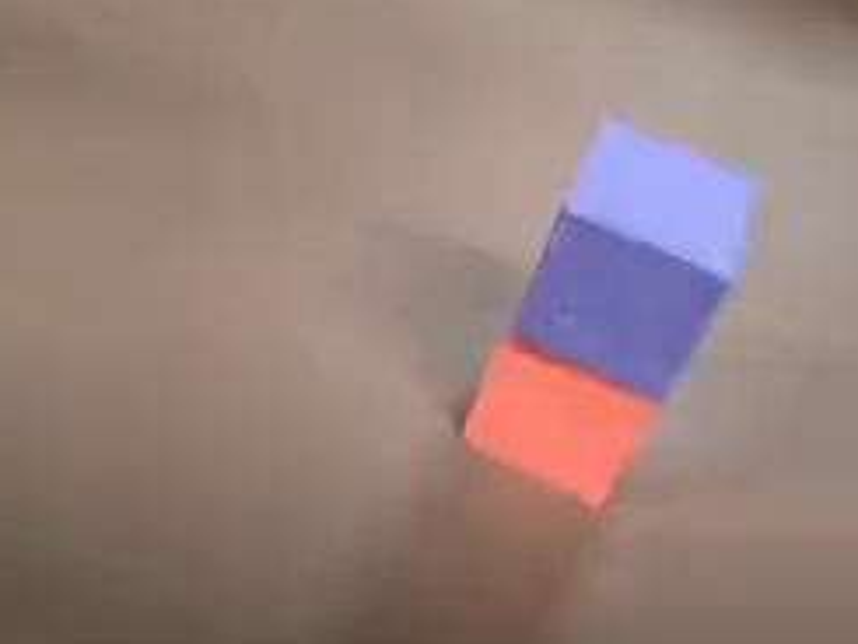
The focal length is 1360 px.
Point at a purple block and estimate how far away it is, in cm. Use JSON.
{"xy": [614, 309], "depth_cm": 45.4}
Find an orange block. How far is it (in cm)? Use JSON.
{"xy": [544, 418], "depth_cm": 50.2}
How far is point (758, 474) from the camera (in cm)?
55.3
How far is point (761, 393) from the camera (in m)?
0.587
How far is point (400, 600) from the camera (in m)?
0.468
